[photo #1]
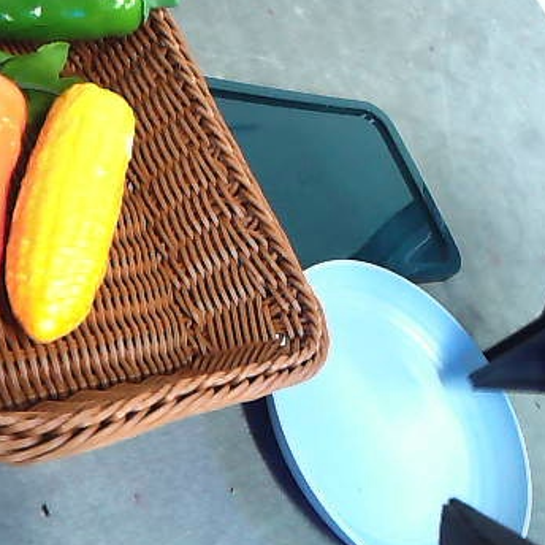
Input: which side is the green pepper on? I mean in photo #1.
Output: left
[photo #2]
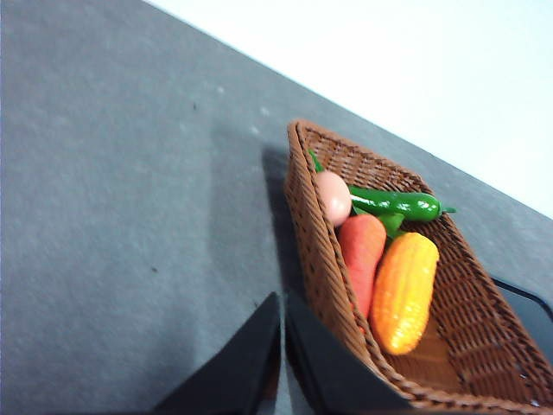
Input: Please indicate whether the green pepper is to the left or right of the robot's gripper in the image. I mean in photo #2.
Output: right
